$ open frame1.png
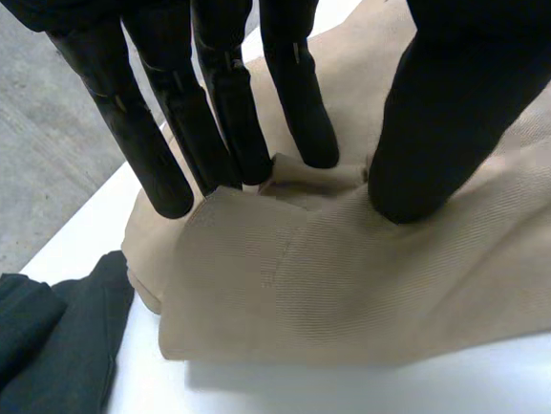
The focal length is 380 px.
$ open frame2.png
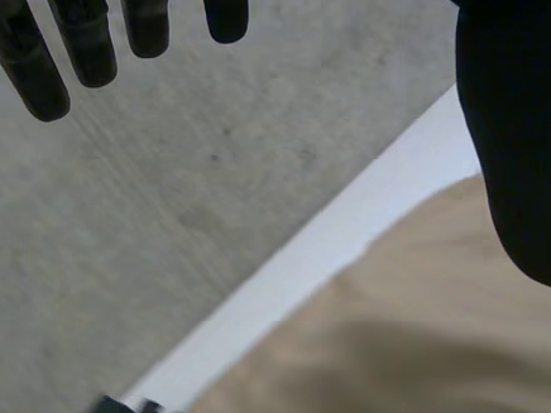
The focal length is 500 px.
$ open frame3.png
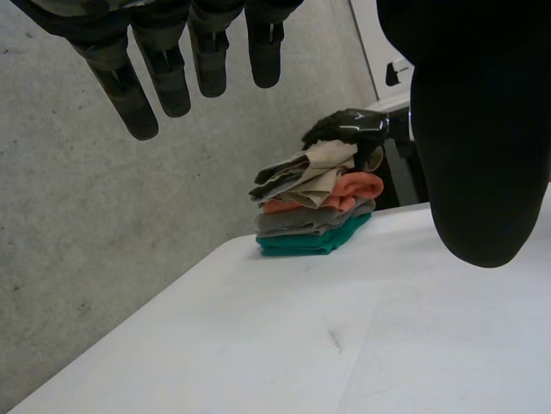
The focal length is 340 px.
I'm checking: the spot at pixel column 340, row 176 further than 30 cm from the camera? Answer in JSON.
{"result": true}
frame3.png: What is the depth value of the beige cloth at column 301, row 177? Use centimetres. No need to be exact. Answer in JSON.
{"result_cm": 58}
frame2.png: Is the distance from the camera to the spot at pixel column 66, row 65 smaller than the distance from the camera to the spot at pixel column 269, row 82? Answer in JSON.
{"result": true}
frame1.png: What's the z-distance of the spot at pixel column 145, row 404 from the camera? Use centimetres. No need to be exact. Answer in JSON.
{"result_cm": 15}
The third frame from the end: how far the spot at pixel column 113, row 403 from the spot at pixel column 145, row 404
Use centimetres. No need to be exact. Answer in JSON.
{"result_cm": 2}
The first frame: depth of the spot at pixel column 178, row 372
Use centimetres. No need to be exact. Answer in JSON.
{"result_cm": 15}
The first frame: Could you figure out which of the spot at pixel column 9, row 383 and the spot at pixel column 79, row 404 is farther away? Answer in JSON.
{"result": "spot at pixel column 9, row 383"}
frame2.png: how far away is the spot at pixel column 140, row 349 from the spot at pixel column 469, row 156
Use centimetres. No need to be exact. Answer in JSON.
{"result_cm": 43}
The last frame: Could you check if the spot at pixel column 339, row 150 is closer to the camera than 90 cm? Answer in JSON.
{"result": true}
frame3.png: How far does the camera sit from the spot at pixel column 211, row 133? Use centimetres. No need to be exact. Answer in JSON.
{"result_cm": 104}
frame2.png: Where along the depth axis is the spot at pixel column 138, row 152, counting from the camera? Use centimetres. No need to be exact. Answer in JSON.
{"result_cm": 61}
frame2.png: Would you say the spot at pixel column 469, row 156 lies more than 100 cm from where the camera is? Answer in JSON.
{"result": false}
